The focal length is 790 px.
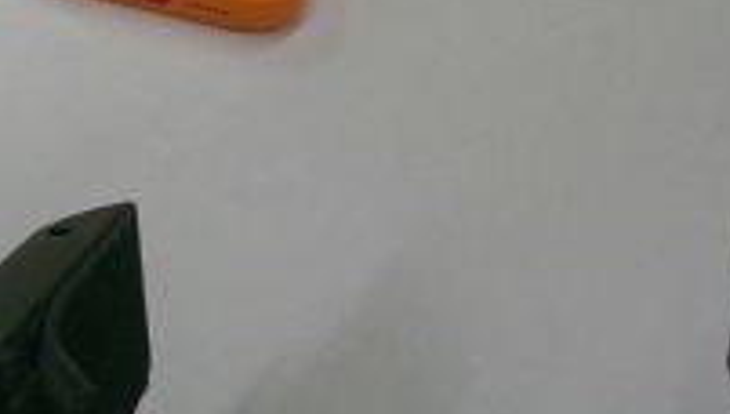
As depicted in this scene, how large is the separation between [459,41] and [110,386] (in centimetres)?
15.3

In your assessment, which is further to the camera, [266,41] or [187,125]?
[266,41]

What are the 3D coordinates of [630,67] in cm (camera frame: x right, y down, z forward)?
(7.5, -3.9, 22.3)

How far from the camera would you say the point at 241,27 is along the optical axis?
0.645ft

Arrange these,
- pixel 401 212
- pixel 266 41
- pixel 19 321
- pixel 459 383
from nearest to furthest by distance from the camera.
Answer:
pixel 19 321
pixel 459 383
pixel 401 212
pixel 266 41

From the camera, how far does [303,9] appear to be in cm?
20.9

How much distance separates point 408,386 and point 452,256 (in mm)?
33

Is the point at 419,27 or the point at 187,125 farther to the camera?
the point at 419,27

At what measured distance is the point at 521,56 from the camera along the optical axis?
216 mm

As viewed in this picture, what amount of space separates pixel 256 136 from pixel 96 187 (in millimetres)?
37

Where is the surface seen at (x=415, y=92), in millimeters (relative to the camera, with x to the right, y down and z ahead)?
(13, -29, 199)

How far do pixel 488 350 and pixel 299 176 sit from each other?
56mm

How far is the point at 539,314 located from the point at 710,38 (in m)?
0.124

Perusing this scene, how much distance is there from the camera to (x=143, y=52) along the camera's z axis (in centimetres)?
18.8

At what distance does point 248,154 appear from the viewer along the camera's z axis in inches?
6.93

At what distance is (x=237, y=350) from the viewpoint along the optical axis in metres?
0.147

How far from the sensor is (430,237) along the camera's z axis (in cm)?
17.2

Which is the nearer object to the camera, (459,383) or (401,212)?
(459,383)

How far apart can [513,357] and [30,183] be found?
4.10 inches

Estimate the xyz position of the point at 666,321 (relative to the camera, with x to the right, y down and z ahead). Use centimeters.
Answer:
(6.6, 2.5, 17.2)

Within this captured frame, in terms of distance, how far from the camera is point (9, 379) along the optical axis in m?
0.065

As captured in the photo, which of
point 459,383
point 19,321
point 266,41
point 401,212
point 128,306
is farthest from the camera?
point 266,41

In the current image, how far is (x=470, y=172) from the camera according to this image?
18.6cm
